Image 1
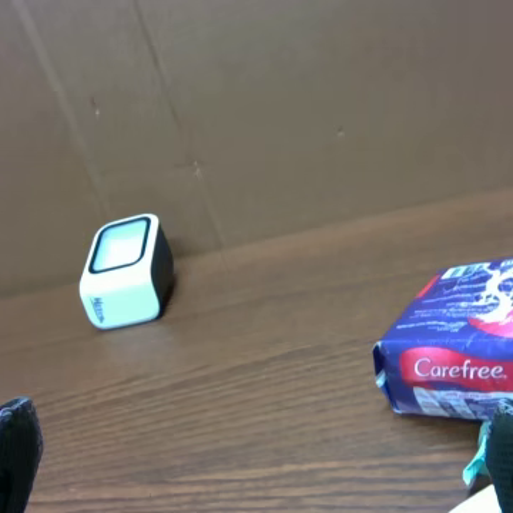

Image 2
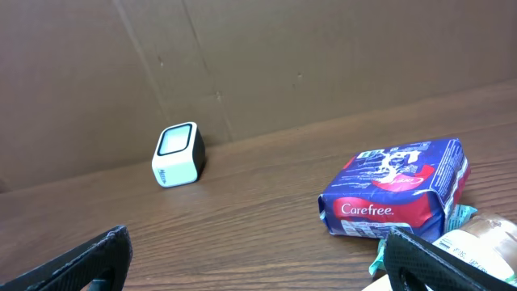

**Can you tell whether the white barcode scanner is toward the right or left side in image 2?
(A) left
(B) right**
A

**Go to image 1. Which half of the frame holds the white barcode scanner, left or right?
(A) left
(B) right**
A

